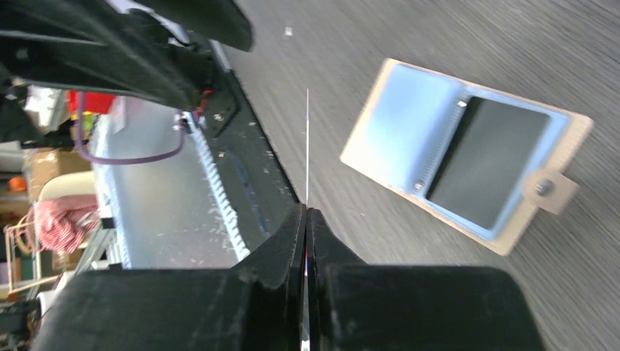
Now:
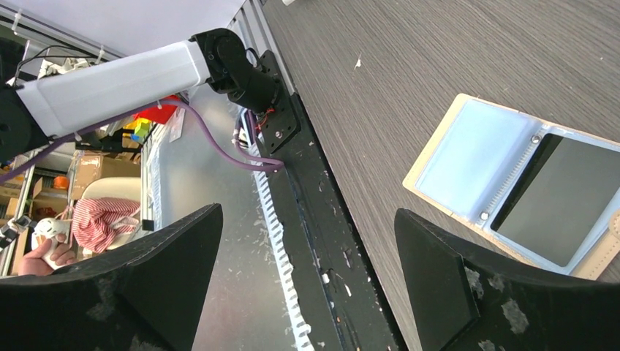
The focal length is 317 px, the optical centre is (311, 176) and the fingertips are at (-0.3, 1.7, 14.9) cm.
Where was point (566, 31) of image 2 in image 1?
out of view
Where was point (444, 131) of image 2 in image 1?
[375, 100]
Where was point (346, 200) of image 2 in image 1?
[291, 180]
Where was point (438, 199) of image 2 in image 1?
[376, 172]
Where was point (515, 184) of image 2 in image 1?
[445, 152]
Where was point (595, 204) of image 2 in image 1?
[514, 166]
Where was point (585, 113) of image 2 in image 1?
[505, 72]
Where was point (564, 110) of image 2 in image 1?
[486, 69]
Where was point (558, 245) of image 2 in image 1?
[483, 209]
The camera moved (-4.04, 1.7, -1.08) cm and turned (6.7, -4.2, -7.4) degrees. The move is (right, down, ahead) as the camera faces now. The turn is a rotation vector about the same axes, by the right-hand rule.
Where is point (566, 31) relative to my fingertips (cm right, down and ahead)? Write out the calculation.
Match in image 1: out of view, so can't triangulate
Estimated depth ~ 25.3 cm
Right of the camera ~ 20.6 cm
Down from the camera ~ -11.7 cm
From the fingertips = (right, down, depth) - fingertips = (20.6, -11.7, 25.3) - (-0.3, 1.7, 14.9) = (20.9, -13.4, 10.4) cm
Between the fingers? no
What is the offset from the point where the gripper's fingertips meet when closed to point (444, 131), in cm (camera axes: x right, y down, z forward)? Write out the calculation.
Match in image 1: (375, 100)
Lens distortion: small
Without the rotation = (375, 100) rotated by (-6.7, 4.2, 7.4) degrees = (405, 147)
Parallax in x = 405 - 444 = -39 px
Pixels from centre = 405 - 311 = 94 px
Depth = (focal length * move right - pixels from centre * move ahead) / parallax = (317 * (-4.04) - 94 * (-1.08)) / (-39) = (-1280.68 - (-101.52)) / (-39) = -1179.16 / (-39) = 30.2 cm
Right of the camera = (x - centre x) * depth / focal length = (444 - 311) * 30.2 / 317 = 12.7 cm
Down from the camera = (y - centre y) * depth / focal length = (131 - 176) * 30.2 / 317 = -4.3 cm
From the fingertips = (right, down, depth) - fingertips = (12.7, -4.3, 30.2) - (-0.3, 1.7, 14.9) = (13.0, -6.0, 15.3) cm
Between the fingers? no
